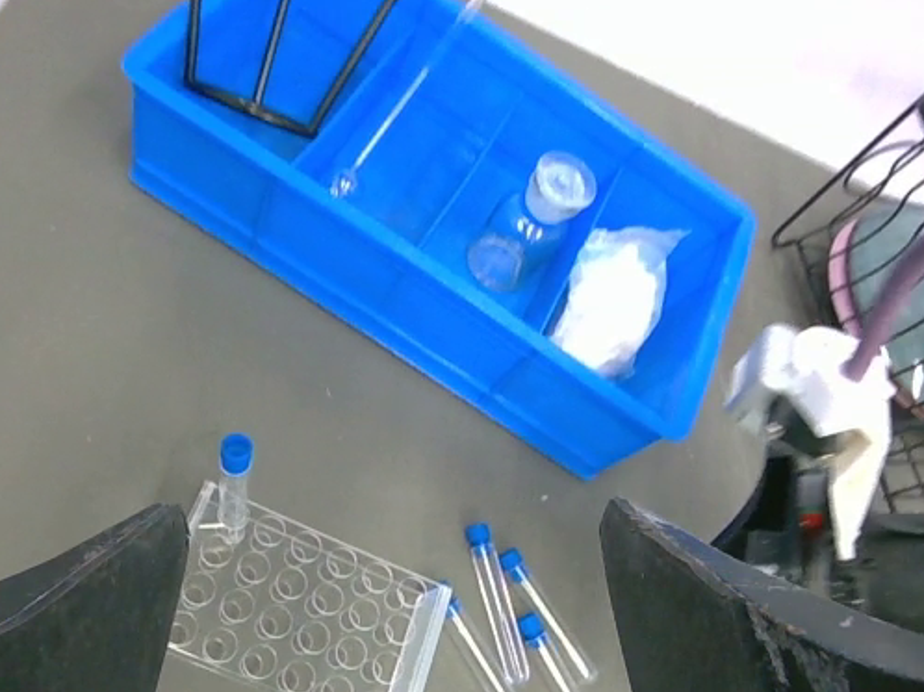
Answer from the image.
On the horizontal interval spanning the centers of the blue cap at <234, 448> and the blue-capped test tube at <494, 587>, which end, right or left, is the blue-capped test tube at?
(a) right (b) left
=> a
From the camera's view, a person staring at the blue cap at <234, 448> hears 'look at the blue-capped test tube'. Which way do they turn, right or left?
(a) right (b) left
=> a
Taking the top-left corner as the origin, which would have the minimum y pixel coordinate, the blue-capped test tube or the blue cap at <234, 448>?
(a) the blue cap (b) the blue-capped test tube
=> a
